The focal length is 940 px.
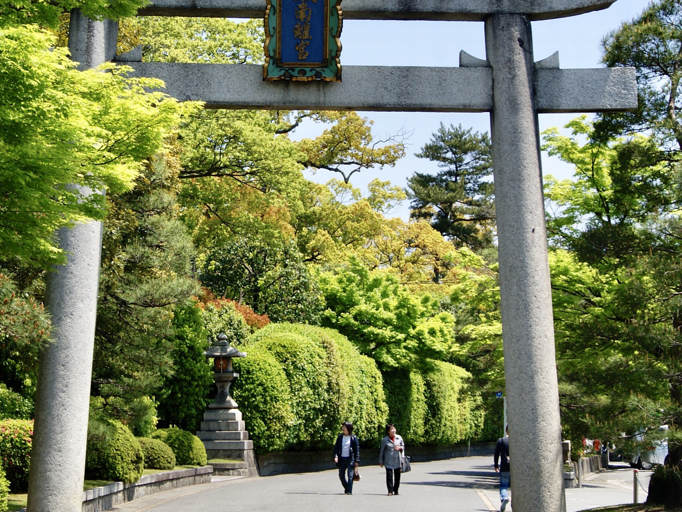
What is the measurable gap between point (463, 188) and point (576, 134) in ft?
153

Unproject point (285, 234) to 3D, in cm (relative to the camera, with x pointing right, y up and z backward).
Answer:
(-200, 76, -3385)

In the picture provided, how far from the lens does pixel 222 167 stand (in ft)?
81.1

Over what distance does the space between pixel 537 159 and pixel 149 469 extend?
14216 millimetres

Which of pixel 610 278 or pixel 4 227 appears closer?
pixel 4 227

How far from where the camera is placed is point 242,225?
26422mm

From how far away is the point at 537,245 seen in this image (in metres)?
12.2

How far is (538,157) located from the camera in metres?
12.5

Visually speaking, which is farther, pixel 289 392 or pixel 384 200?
pixel 384 200

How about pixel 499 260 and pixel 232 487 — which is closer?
pixel 499 260

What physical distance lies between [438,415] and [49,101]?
39349 millimetres

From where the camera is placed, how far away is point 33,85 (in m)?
7.34

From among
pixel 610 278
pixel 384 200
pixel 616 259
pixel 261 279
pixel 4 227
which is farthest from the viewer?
pixel 384 200

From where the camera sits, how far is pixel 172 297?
19.0 m

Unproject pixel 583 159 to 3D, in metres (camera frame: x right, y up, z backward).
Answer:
(5.10, 2.05, -20.15)

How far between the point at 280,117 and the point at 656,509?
26890mm

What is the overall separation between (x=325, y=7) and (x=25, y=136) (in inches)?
229

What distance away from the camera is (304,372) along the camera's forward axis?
102 feet

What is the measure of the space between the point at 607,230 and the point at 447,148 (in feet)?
182

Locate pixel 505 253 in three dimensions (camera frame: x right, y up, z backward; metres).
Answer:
(2.11, 0.03, -12.27)

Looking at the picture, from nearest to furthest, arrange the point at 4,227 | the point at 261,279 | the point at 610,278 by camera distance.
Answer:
the point at 4,227 → the point at 610,278 → the point at 261,279

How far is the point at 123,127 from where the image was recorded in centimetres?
904

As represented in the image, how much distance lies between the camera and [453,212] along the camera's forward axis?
223ft
